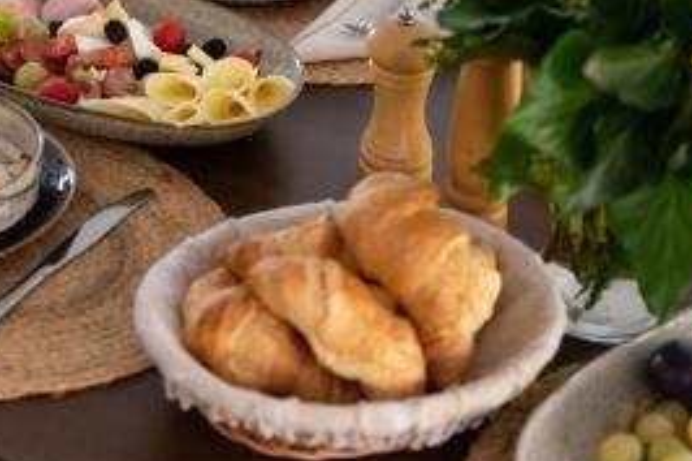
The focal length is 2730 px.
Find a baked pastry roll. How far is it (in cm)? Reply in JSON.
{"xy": [425, 272], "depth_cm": 159.9}
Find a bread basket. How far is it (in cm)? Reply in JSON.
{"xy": [360, 420], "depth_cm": 154.6}
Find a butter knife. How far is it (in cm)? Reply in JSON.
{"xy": [48, 269], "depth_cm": 175.7}
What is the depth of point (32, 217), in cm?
179.8
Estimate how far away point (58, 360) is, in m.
1.674
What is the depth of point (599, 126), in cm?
152.1
